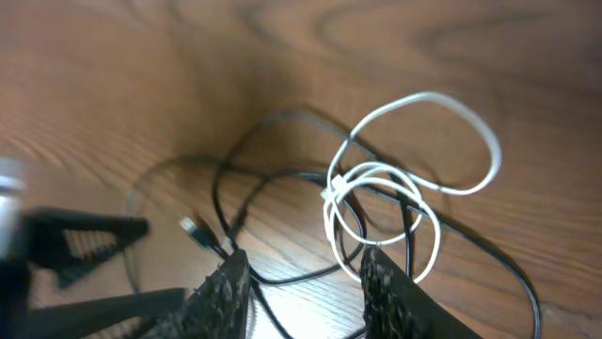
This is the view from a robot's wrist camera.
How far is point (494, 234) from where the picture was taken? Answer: About 25.7 cm
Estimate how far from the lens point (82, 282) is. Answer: About 39.0 cm
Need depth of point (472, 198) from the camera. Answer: About 26.4 cm
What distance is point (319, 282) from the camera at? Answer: About 29.8 cm
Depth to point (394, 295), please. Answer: About 7.3 cm
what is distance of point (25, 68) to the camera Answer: About 46.3 cm
